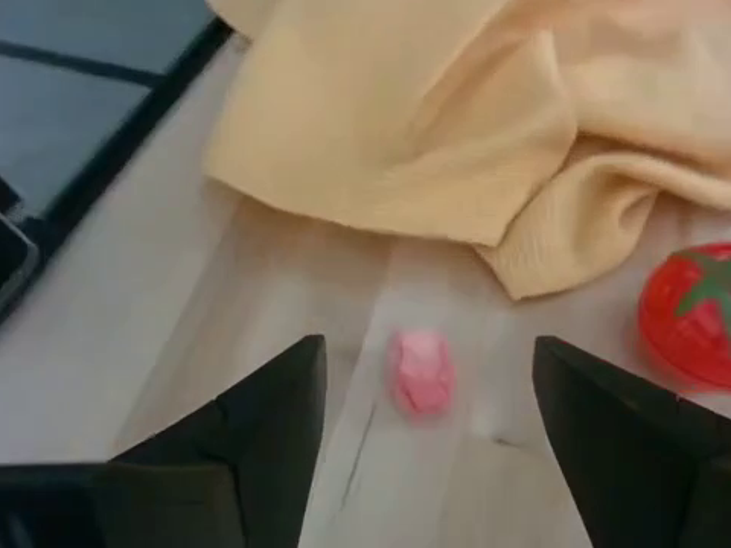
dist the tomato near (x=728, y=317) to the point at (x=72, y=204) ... 27.5 centimeters
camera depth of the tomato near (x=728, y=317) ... 15.6 centimeters
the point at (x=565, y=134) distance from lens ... 21.5 centimeters
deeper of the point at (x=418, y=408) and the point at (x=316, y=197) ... the point at (x=316, y=197)
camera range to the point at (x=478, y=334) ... 20.0 centimeters
